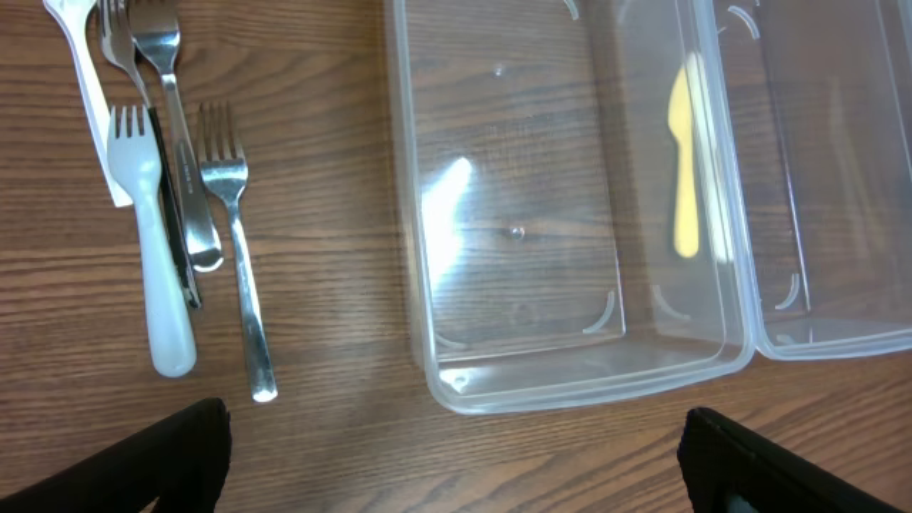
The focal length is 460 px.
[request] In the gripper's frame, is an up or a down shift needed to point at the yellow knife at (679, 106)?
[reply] up
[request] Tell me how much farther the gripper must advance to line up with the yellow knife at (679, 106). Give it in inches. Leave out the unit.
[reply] 9.2
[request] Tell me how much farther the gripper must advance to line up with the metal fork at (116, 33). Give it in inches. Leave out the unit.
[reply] 8.9
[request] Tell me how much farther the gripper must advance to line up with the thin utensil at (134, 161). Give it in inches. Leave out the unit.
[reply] 7.2
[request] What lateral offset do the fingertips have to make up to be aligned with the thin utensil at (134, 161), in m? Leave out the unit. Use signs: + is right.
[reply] -0.181
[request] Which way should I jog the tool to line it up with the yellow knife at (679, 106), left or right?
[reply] right
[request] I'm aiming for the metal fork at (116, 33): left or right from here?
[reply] left
